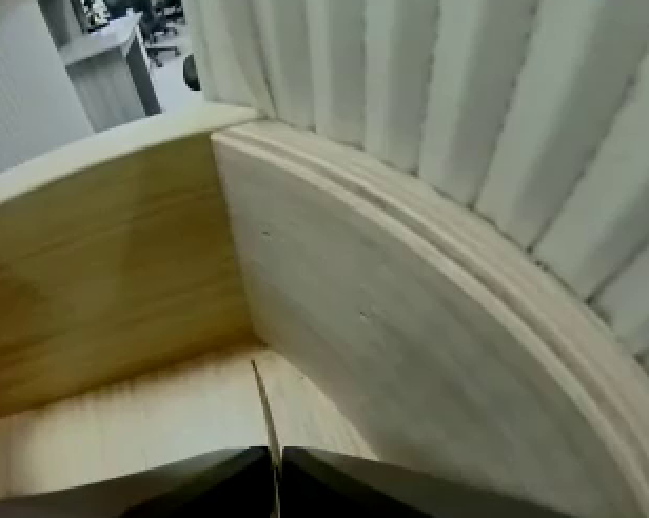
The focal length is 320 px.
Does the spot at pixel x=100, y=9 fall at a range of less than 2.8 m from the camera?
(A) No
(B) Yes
B

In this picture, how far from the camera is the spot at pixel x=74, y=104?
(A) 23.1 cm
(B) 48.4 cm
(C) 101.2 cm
B

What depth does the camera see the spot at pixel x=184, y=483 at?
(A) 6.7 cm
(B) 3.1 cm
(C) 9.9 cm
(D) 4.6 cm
A

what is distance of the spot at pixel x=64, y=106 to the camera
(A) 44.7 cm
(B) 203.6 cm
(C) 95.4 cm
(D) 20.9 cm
A

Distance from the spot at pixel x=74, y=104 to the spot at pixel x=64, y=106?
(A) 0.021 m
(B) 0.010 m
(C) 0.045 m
C

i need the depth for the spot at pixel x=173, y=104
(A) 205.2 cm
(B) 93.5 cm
A

